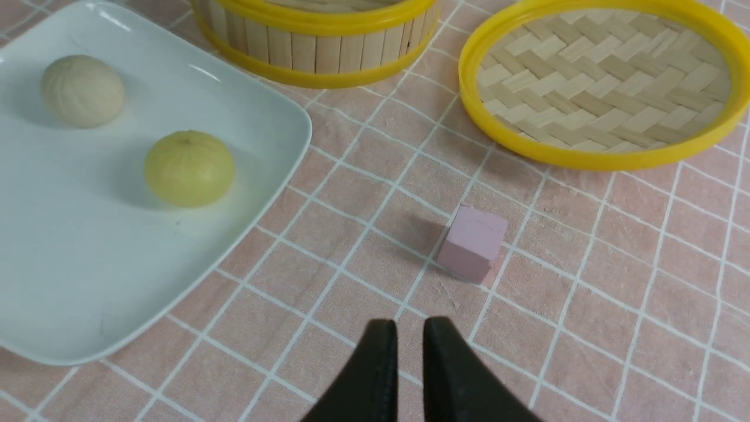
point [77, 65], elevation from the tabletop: 0.041 metres
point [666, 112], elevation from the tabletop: 0.043 metres
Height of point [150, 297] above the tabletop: 0.000 metres
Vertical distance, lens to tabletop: 0.324 metres
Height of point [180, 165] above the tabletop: 0.039 metres
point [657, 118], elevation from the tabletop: 0.040 metres
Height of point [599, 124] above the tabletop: 0.022 metres
